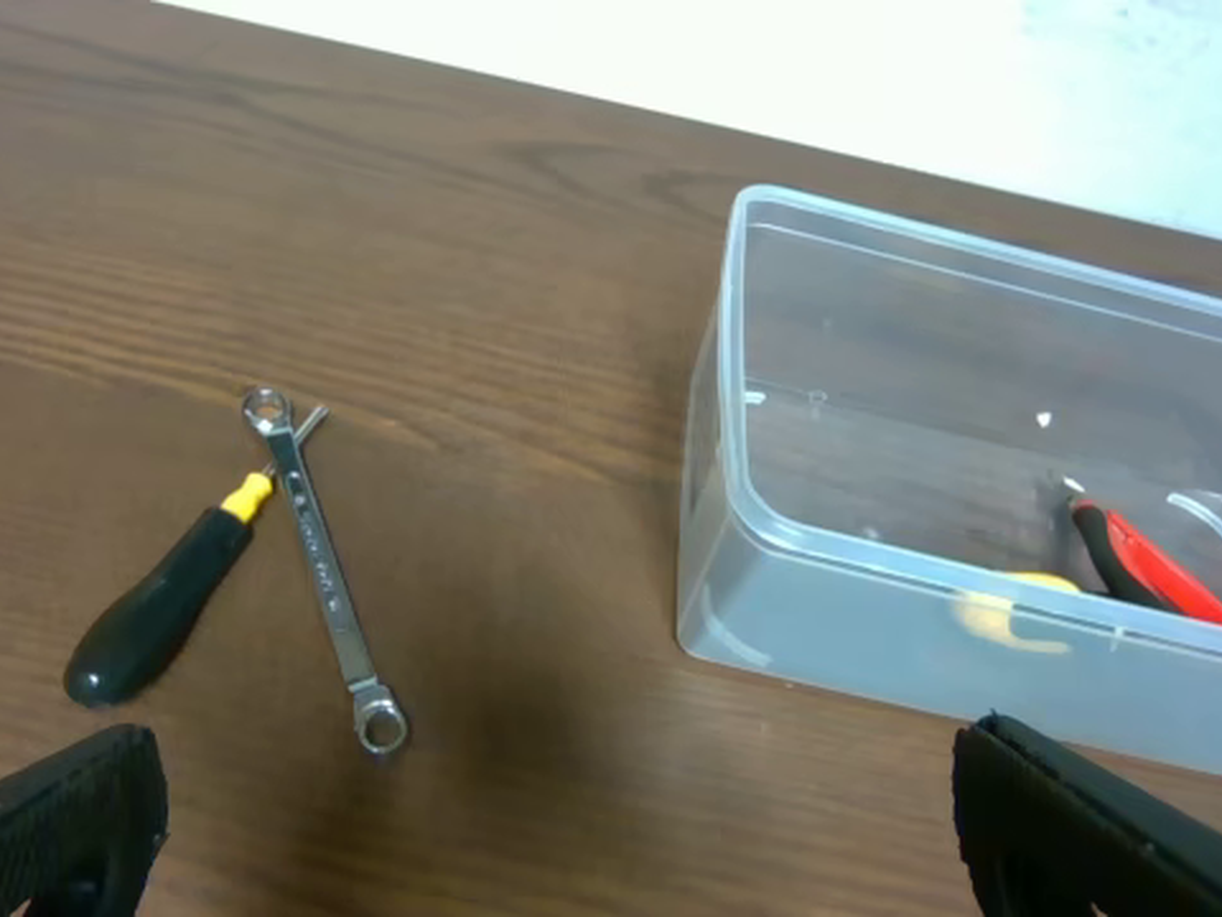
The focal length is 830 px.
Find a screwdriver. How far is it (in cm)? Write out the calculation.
Pixel: (131, 645)
Opposite edges: (80, 705), (272, 474)
Apparent size = √((272 - 80)² + (705 - 474)²) = 300 px
True size ≈ 10.4 cm
Distance = focal length × true size / apparent size = 830 × 10.4 / 300 = 28.8 cm
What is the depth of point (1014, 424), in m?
0.411
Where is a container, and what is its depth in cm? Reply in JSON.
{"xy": [950, 380], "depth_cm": 39.7}
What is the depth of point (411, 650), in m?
0.297
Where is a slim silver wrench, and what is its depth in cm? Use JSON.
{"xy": [266, 408], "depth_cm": 35.7}
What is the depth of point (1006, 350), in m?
0.379
